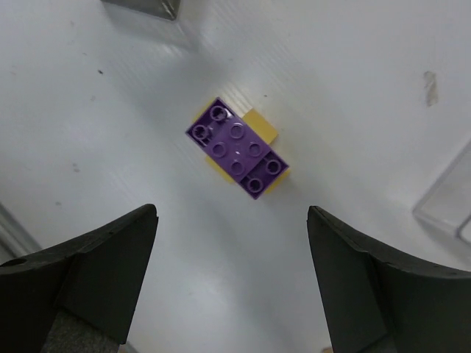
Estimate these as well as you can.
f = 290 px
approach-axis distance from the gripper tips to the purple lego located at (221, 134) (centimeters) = 5.4
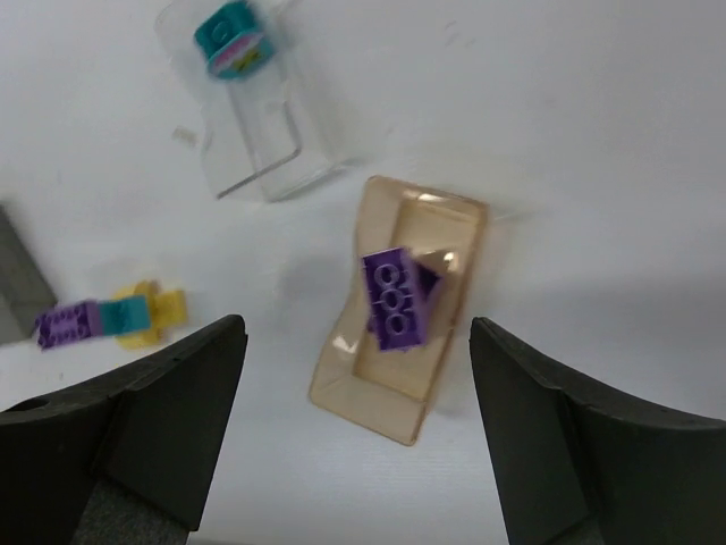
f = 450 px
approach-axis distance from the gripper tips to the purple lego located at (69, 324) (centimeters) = 11.1
